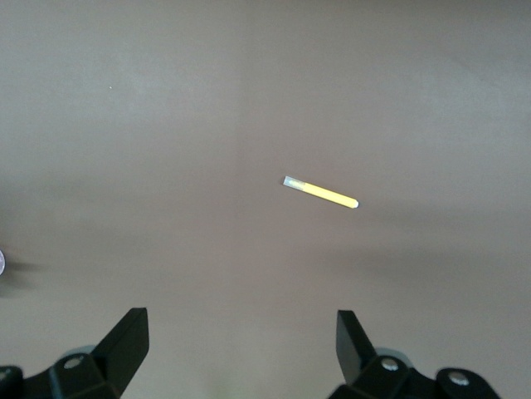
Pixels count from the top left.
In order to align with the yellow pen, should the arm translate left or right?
Right
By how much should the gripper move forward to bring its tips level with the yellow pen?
39 centimeters
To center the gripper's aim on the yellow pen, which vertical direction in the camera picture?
Up
